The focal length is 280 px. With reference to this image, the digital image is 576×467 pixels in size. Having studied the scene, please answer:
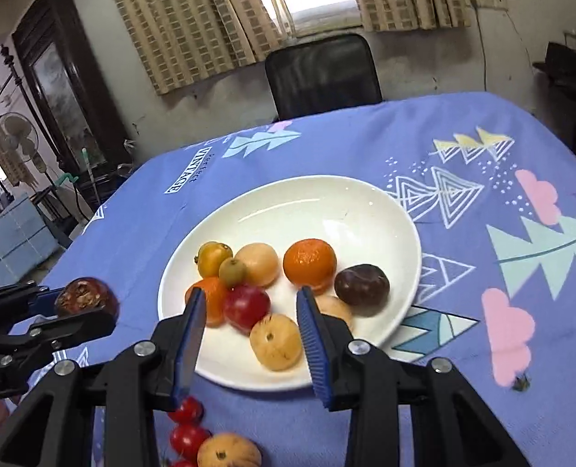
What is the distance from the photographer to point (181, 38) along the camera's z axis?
40.71 inches

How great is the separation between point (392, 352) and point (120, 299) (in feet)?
1.062

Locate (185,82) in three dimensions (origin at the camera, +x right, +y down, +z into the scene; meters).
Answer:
(-0.480, -0.734, 1.160)

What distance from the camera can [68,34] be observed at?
900mm

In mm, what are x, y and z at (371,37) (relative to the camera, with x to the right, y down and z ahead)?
(399, -854, 1000)

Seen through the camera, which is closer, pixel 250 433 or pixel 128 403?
pixel 128 403

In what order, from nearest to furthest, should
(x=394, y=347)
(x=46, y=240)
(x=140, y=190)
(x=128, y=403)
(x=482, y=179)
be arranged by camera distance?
(x=128, y=403) < (x=394, y=347) < (x=482, y=179) < (x=140, y=190) < (x=46, y=240)

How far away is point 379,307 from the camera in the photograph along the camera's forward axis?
211 mm

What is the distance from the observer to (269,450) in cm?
16.0

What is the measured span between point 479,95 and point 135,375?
64.5cm

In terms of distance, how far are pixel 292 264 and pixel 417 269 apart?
0.105m

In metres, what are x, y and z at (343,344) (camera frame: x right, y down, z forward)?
(0.019, 0.036, 0.085)

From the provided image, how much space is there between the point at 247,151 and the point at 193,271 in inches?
11.92

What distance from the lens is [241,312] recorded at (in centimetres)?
21.7

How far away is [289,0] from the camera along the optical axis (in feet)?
3.060

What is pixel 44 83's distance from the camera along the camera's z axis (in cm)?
108.5

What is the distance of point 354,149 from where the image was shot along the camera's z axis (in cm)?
42.5

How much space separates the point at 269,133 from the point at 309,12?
881 mm

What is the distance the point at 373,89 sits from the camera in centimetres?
94.3

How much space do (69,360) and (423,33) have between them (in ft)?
4.701

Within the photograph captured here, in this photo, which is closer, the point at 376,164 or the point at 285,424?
the point at 285,424

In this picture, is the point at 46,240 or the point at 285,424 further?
the point at 46,240

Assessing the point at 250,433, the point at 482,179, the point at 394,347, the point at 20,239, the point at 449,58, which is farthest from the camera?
the point at 449,58
